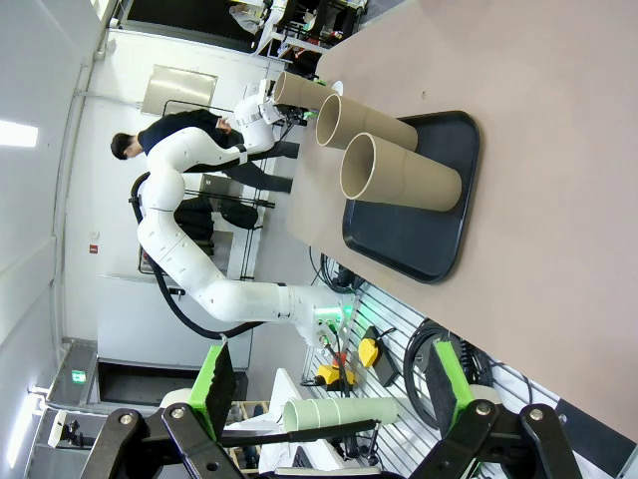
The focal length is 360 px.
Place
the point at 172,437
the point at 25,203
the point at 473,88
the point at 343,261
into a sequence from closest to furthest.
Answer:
the point at 172,437, the point at 473,88, the point at 343,261, the point at 25,203

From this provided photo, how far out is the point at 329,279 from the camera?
41.20 inches

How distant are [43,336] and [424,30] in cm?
451.9

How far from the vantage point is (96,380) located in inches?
151.55

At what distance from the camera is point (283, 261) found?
3561mm

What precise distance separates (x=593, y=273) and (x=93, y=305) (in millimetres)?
4865

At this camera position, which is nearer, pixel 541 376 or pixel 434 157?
pixel 541 376

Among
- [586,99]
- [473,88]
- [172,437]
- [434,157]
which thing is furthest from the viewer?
[434,157]

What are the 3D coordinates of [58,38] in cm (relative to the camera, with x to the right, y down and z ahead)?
(-234.8, -188.6, 220.1)

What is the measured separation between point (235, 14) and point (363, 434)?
391.0 centimetres

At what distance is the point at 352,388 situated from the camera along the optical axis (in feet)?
3.080

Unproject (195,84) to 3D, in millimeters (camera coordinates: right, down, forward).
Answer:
(-1471, -1947, 3790)

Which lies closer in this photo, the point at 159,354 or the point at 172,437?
the point at 172,437

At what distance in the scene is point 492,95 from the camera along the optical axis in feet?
1.432

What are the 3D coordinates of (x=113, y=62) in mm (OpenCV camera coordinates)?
(-2467, -2222, 3389)

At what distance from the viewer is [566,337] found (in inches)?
12.34

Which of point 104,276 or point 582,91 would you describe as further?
point 104,276

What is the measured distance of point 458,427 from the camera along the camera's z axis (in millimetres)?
87

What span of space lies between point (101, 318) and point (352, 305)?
4017 millimetres

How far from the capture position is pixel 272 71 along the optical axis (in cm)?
410.4

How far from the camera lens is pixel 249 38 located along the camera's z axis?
13.071 ft

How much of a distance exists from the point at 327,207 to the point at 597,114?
668mm

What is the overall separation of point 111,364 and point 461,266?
5.161 metres
